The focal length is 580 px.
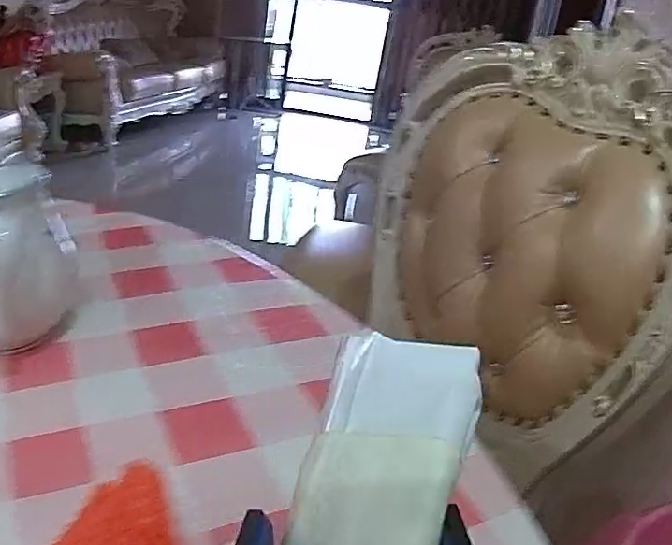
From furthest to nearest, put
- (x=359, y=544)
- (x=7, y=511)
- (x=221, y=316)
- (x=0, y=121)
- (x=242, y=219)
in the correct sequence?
1. (x=242, y=219)
2. (x=0, y=121)
3. (x=221, y=316)
4. (x=7, y=511)
5. (x=359, y=544)

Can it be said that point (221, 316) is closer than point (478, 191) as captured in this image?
Yes

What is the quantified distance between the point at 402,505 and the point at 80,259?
0.565 meters

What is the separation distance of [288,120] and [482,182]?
488.7cm

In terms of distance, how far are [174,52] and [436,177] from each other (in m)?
4.876

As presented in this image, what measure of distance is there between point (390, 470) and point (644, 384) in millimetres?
479

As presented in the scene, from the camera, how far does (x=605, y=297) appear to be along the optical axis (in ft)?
1.783

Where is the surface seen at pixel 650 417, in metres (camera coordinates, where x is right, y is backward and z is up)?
(0.371, -0.591, -0.157)

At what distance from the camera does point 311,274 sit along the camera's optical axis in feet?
4.150

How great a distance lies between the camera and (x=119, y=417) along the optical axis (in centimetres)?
37.9

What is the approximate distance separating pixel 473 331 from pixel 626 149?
28.7 cm

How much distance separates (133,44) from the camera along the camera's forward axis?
4469mm

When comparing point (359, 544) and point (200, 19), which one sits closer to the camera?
point (359, 544)

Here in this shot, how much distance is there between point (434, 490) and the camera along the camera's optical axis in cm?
11.2

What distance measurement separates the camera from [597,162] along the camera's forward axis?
580mm

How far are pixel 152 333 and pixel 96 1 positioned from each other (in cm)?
473.4

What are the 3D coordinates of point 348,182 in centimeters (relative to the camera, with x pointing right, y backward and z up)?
(5.1, -237.4, 37.5)

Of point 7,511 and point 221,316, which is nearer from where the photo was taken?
point 7,511

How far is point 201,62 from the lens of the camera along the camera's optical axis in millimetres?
4863

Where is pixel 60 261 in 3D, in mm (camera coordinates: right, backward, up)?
(-223, -432, 17)

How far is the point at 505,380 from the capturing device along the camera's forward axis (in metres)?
0.655

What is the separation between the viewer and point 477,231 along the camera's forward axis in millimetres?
686

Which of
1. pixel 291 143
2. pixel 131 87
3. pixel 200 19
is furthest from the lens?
pixel 200 19
